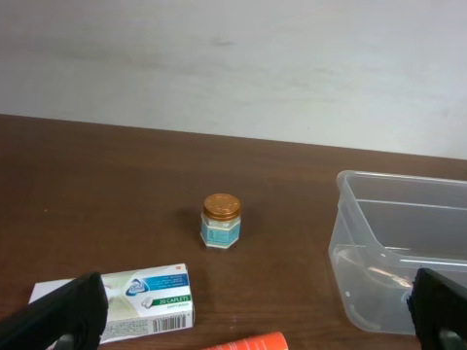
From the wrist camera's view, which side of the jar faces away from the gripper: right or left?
Left
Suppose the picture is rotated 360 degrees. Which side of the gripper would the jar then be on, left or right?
Left
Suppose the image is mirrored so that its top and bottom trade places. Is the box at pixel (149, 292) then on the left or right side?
Left
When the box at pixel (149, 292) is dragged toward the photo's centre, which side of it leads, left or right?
Right
